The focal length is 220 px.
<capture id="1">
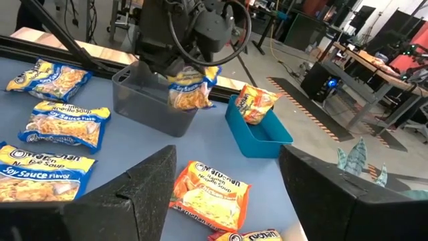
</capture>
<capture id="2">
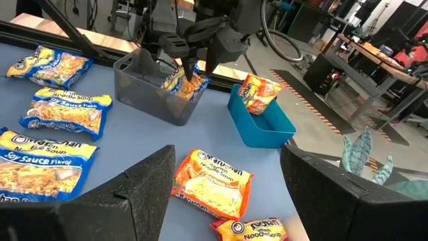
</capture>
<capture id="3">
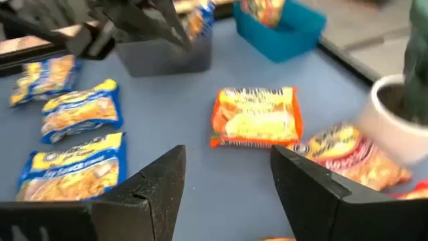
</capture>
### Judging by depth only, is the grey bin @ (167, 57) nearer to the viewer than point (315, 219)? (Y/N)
N

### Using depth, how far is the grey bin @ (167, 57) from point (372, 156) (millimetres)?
Close to 353 mm.

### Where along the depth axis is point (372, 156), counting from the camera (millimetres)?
I'd say 255 mm.

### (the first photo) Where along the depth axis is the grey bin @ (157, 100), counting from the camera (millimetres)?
Estimated at 461 mm.

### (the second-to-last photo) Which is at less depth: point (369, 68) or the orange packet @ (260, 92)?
That's the orange packet @ (260, 92).

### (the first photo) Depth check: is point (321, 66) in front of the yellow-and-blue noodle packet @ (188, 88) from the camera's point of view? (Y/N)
N

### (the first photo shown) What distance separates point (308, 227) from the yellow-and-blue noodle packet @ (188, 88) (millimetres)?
My estimate is 384 mm.

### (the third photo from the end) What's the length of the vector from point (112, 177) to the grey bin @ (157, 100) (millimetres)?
Roughly 174 mm.

